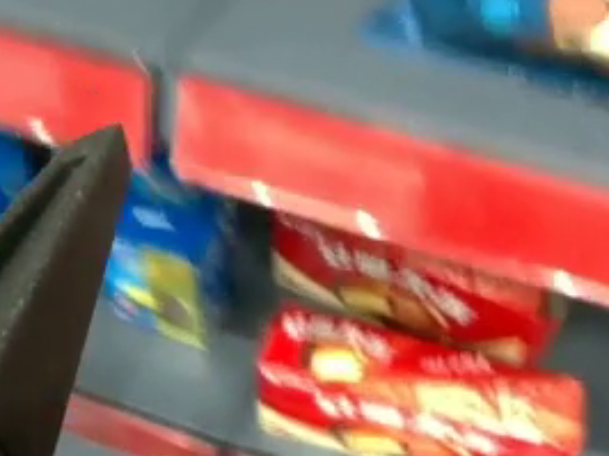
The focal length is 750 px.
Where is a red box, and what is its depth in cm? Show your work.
Pixel: (383, 395)
Edge pixels: (257, 364), (581, 448)
Apparent span = √((581 - 257)² + (448 - 364)²) = 335 px
Real span ≈ 23.6 cm
Distance = focal length · real span / apparent span = 750 · 23.6 / 335 = 52.8 cm
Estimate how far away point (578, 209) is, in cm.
28.6
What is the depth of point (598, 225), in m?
0.29
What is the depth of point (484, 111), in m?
0.30
